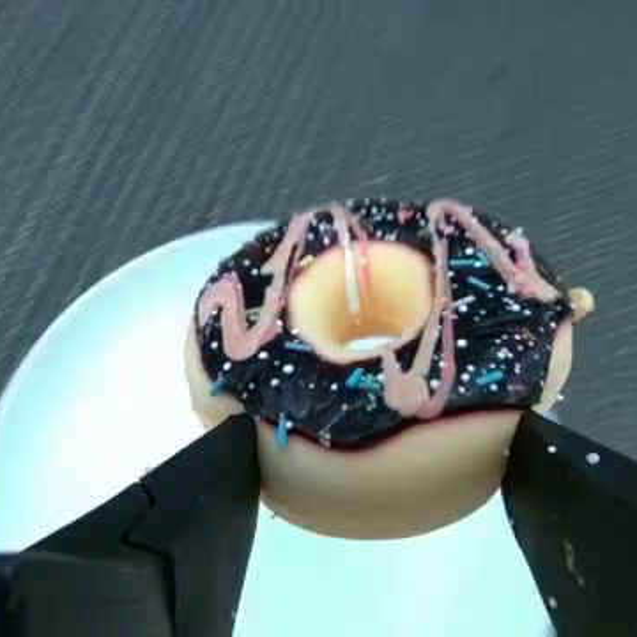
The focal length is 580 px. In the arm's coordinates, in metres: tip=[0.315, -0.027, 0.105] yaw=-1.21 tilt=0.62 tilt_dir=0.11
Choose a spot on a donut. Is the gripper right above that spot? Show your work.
Donut: pixel (374, 361)
Spot straight below the gripper: (374, 424)
Error right in the picture: about -0.004 m
Error up in the picture: about 0.010 m
Picture right, in the arm's axes = (cos(yaw), sin(yaw)) = (cos(-1.21), sin(-1.21)) = (0.353, -0.936)
Picture up, in the arm's axes = (-sin(yaw), cos(yaw)) = (0.936, 0.353)
Move = error right * picture right + error up * picture up = -0.004 * (0.353, -0.936) + 0.010 * (0.936, 0.353) = (0.008, 0.007) m
Target = tip + move = (0.315, -0.027) + (0.008, 0.007) = (0.323, -0.020) m
Length of the move = sqrt(0.008^2 + 0.007^2) = 0.011 m
Lined up (within 0.02 m)? 0.011 < 0.02, so yes
